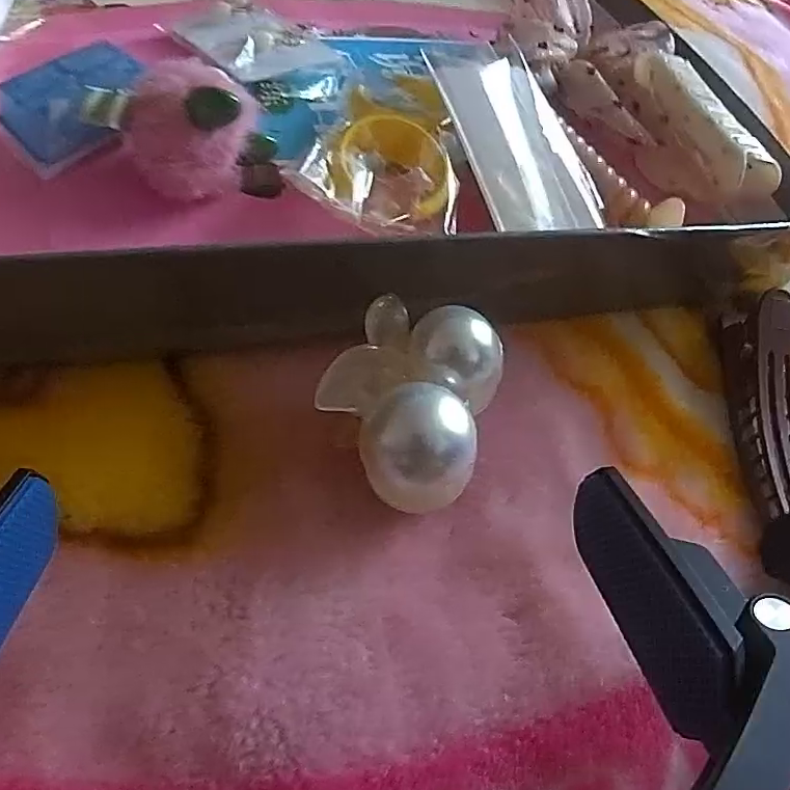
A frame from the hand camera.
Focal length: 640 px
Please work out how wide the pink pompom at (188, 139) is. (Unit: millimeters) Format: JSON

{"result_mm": 34}

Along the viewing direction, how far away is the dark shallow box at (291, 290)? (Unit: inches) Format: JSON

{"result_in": 5.4}

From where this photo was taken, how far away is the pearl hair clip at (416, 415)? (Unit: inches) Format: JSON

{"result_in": 4.9}

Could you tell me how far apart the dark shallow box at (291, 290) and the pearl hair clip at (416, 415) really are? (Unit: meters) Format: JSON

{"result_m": 0.038}

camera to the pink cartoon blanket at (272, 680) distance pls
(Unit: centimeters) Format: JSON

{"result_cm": 11.5}

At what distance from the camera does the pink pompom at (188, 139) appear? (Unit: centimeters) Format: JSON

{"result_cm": 16.0}

